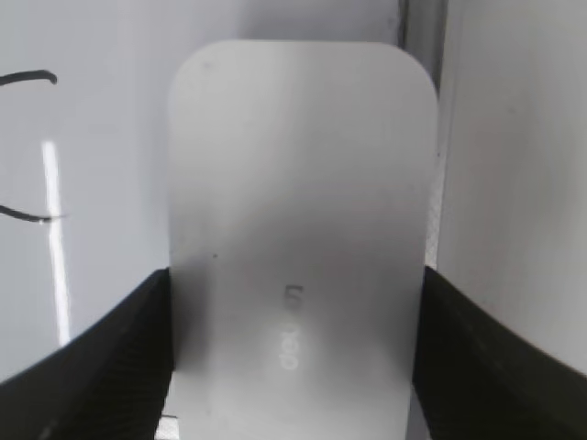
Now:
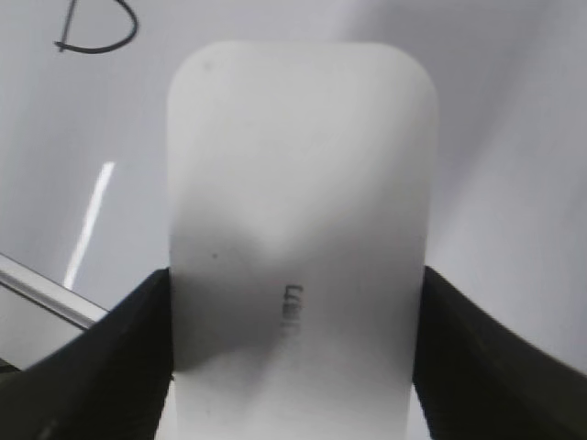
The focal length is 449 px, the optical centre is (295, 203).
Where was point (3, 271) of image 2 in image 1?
out of view
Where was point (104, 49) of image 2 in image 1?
out of view
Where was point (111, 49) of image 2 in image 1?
out of view
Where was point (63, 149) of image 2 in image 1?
out of view
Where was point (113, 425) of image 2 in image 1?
on the gripper
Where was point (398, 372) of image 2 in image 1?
moved
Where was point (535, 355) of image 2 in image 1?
on the gripper
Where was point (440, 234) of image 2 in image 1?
[132, 80]
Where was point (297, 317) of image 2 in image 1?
moved
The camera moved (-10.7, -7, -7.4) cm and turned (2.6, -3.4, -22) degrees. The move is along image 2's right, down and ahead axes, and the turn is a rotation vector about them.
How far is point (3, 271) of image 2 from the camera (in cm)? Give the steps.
In image 1: out of view, so can't triangulate
Estimated depth ≈ 30.4 cm
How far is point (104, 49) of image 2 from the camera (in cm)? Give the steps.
In image 1: out of view, so can't triangulate
Estimated depth ≈ 27.6 cm
